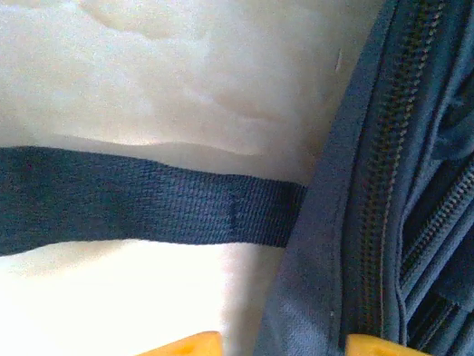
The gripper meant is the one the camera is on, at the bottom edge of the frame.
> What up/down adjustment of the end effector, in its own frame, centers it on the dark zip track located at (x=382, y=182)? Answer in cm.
4 up
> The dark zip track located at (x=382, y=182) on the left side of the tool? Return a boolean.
False
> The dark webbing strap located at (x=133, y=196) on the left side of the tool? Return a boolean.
True
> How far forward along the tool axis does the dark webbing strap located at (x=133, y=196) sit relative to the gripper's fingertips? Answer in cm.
2
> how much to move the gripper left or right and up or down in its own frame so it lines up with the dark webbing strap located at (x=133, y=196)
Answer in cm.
4 left; 4 up
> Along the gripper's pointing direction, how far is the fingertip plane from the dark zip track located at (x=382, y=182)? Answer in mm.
11
